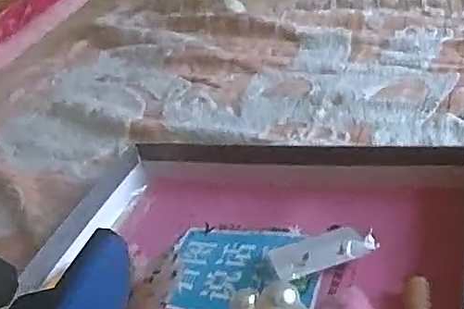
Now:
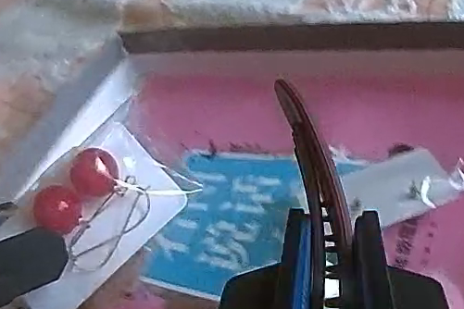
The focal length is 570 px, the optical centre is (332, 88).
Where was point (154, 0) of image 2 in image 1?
[153, 120]
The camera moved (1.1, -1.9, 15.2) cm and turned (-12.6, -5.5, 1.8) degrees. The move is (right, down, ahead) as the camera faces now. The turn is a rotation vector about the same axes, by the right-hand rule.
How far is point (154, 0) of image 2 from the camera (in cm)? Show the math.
In image 1: (153, 120)
Lens distortion: too large to triangulate
Estimated depth ≈ 45.1 cm
